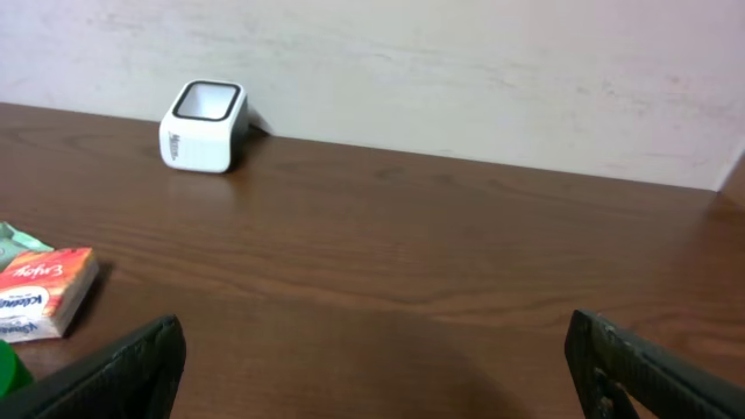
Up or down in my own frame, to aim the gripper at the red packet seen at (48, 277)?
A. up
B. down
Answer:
B. down
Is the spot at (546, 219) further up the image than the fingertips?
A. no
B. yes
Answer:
B. yes
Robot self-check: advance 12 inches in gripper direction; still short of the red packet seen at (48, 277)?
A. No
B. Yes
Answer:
A. No
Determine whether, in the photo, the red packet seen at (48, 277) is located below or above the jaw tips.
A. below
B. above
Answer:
B. above
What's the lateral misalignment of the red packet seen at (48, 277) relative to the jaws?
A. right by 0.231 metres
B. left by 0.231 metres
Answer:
B. left by 0.231 metres
